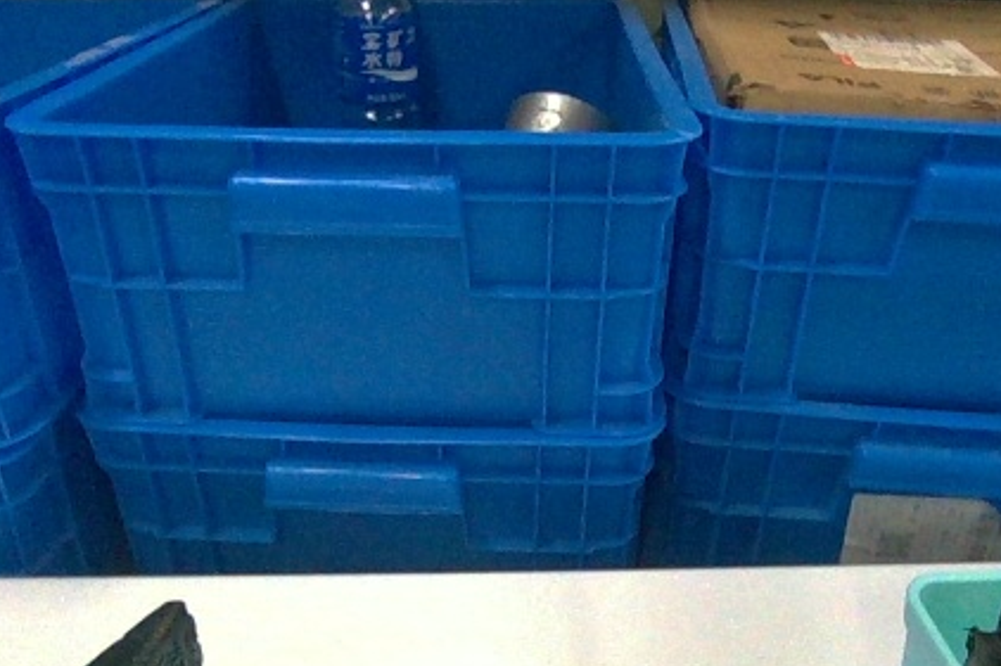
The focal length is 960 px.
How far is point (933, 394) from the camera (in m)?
0.527
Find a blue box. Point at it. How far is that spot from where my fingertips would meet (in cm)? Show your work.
Where the fingertips would meet: pixel (597, 615), depth ≈ 10.0 cm
Blue box: pixel (273, 261), depth ≈ 45.6 cm
Ahead = object depth − fingertip depth = 45.6 − 10.0 = 35.6 cm
Right of the fingertips ≈ -12.3 cm
Down from the fingertips ≈ -8.8 cm
Total distance = √(ahead² + right² + down²) = √(35.6² + (-12.3)² + (-8.8)²) = 38.7 cm
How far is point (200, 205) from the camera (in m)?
0.439
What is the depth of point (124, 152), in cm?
42.5
